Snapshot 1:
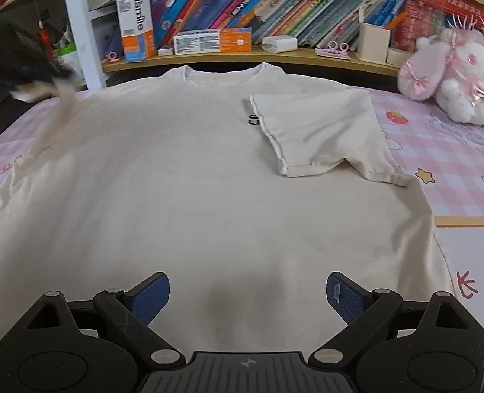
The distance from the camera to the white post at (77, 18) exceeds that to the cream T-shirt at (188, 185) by 5in.
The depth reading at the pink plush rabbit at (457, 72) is 13in.
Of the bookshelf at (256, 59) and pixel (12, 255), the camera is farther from the bookshelf at (256, 59).
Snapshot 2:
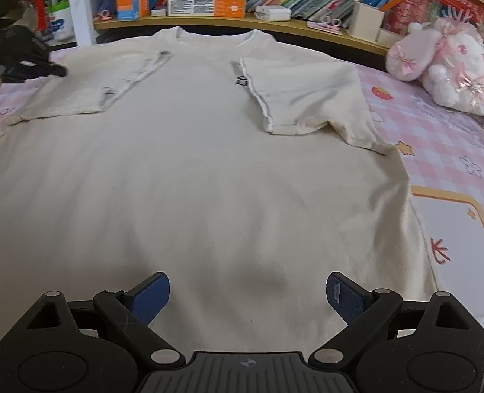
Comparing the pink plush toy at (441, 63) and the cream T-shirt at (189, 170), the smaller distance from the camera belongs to the cream T-shirt.
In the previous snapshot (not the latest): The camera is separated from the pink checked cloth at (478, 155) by 12in.
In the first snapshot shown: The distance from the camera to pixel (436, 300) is 3in.
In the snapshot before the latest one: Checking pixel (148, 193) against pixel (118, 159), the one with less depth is pixel (148, 193).
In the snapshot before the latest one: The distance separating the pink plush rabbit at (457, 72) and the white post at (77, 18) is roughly 27in.
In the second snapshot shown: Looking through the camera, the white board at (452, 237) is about 8in away.
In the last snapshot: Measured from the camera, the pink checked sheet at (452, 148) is 12in away.
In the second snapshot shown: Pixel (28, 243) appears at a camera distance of 7in.
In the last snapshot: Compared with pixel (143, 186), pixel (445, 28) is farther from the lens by 4in.
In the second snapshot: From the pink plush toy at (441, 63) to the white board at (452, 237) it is 13in.
